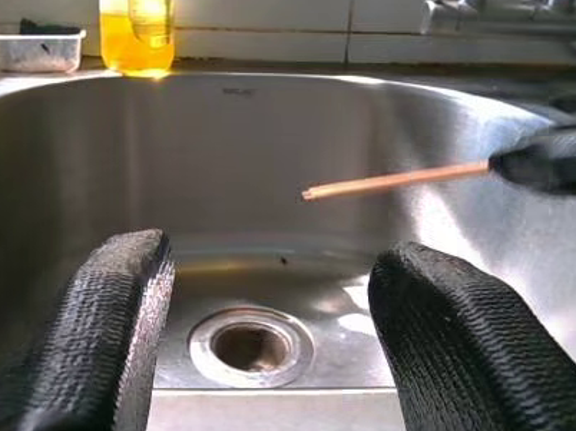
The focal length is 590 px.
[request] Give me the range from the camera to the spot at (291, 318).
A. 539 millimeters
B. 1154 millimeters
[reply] A. 539 millimeters
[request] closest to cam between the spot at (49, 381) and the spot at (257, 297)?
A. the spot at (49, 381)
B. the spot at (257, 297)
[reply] A. the spot at (49, 381)
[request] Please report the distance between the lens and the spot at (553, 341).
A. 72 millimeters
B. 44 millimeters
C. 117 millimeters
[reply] A. 72 millimeters
